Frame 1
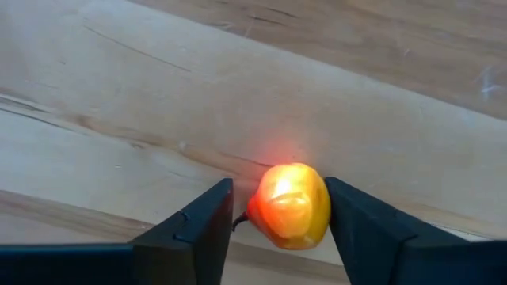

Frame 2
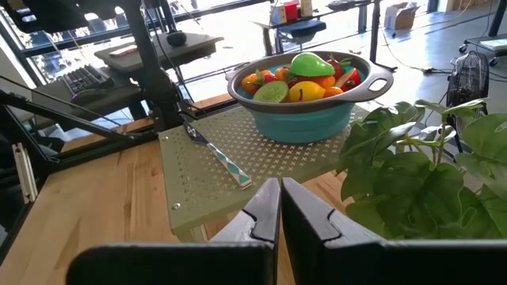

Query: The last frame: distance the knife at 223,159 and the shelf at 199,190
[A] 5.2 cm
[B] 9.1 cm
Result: [A] 5.2 cm
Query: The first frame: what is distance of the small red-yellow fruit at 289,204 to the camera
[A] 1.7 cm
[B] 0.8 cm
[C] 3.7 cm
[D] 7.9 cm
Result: [D] 7.9 cm
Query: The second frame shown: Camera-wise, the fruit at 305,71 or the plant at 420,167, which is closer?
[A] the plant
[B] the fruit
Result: [A] the plant
